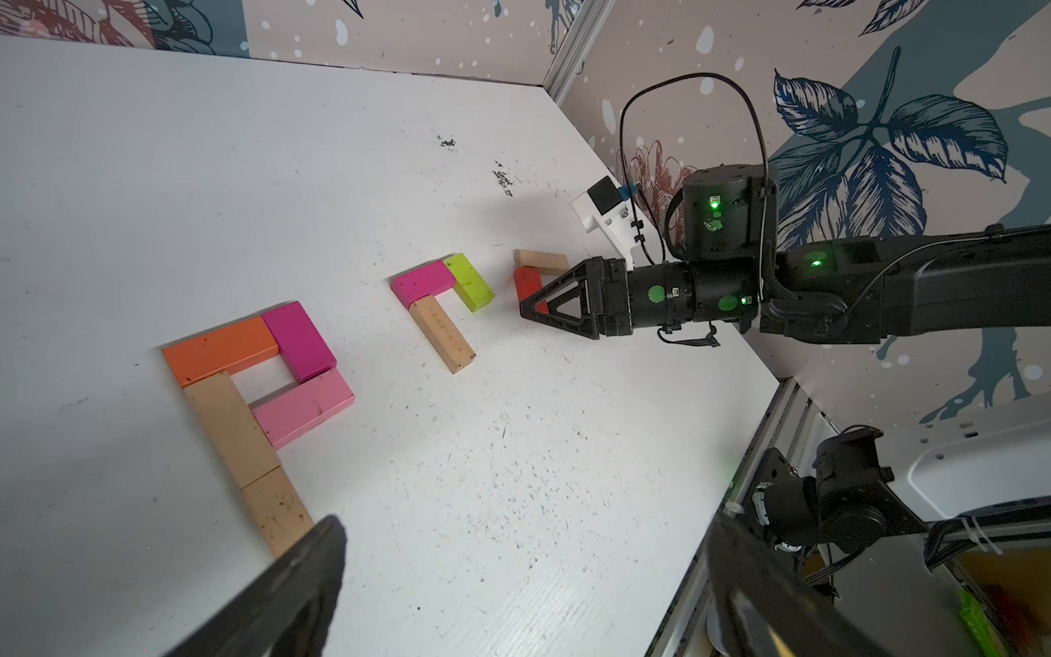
[request] Estimate the pink block located at (305, 406)'s real width, not how big it looks in the image. Give it in cm.
[reply] 3.1 centimetres
[request] Please report the distance between the lens and the orange block located at (222, 350). Give it in cm.
[reply] 26.1 centimetres
[request] what is distance of the lime block located at (468, 281) to the camera
Give it in cm.
[reply] 40.0 centimetres
[request] Give me the depth of the magenta block located at (298, 341). Give it in cm.
[reply] 28.8 centimetres
